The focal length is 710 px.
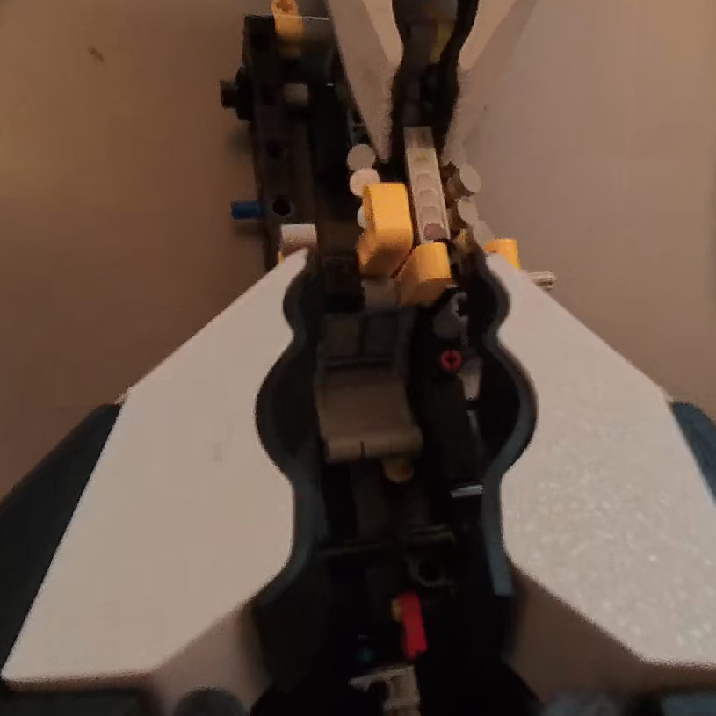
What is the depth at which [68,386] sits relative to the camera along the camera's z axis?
19.5 cm

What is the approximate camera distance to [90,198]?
0.676 feet

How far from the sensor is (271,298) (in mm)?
116

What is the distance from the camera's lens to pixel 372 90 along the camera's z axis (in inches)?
6.57

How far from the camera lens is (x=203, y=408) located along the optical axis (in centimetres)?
9.5

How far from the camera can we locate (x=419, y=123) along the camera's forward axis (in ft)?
0.581

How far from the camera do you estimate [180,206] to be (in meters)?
0.210
